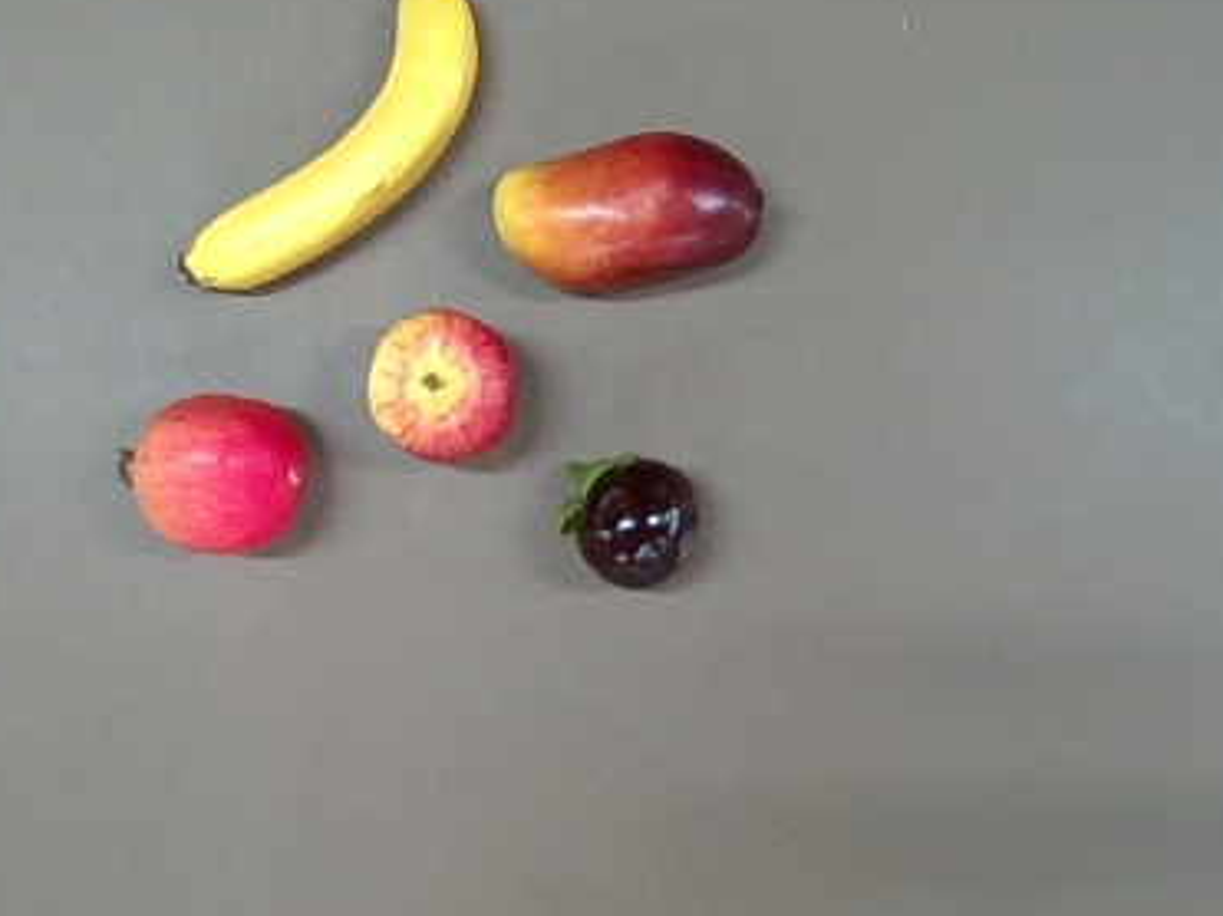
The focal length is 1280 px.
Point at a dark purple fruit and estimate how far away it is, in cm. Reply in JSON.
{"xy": [637, 525], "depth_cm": 58.4}
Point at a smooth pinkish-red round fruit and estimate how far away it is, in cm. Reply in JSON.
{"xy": [222, 472], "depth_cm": 57.5}
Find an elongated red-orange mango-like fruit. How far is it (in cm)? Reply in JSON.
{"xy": [624, 209], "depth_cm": 56.4}
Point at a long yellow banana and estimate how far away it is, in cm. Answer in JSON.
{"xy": [380, 159], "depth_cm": 58.5}
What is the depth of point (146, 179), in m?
0.629
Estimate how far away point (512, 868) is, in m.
0.659
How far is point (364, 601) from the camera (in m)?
0.648
